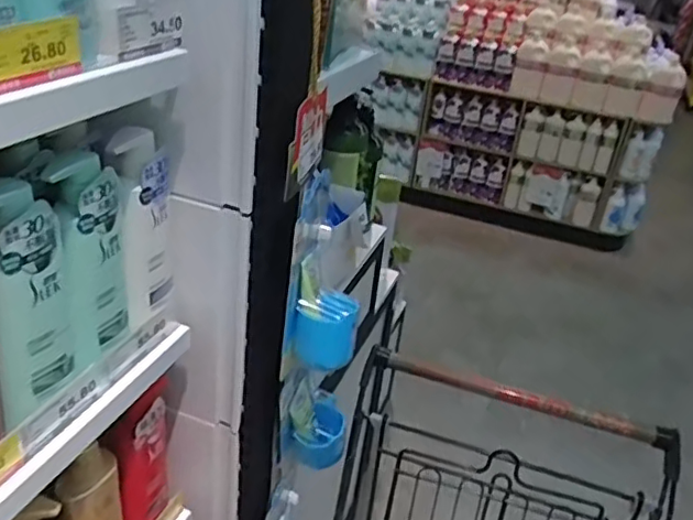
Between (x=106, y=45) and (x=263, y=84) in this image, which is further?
(x=263, y=84)

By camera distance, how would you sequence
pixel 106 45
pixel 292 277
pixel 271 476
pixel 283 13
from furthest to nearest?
pixel 271 476
pixel 292 277
pixel 283 13
pixel 106 45

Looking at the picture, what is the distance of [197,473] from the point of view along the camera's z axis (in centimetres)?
87.8

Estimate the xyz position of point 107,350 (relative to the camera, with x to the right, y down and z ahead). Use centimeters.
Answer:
(-22.7, 8.6, 61.6)

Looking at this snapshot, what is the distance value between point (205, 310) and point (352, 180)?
0.350 m

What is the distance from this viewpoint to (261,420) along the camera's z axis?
2.647ft

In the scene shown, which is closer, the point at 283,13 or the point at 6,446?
the point at 6,446

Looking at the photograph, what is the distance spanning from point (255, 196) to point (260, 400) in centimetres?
27.1

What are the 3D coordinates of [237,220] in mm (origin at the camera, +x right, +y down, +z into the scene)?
(-113, -40, 673)

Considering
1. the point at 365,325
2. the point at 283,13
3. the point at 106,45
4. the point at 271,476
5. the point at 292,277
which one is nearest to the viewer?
the point at 106,45

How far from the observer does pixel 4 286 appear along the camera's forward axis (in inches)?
18.95

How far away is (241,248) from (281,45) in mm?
214

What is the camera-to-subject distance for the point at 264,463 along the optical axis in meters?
0.857

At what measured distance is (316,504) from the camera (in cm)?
98.4

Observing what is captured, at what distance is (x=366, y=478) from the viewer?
0.993m

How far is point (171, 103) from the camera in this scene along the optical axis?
64.1 cm

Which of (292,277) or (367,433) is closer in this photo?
(292,277)

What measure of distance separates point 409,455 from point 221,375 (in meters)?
0.316

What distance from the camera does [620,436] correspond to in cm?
98.1

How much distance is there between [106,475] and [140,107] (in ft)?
1.276

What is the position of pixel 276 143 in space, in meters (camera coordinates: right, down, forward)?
(-0.067, -0.112, 0.628)

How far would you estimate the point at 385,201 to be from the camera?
1355mm

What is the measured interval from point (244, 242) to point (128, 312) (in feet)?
0.444
